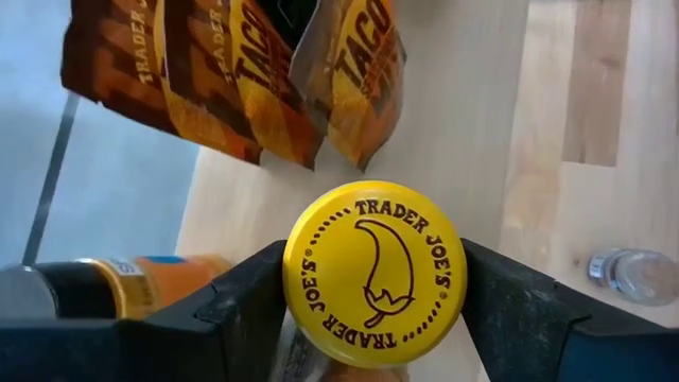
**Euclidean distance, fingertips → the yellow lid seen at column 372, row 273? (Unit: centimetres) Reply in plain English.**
It's 2.6 cm.

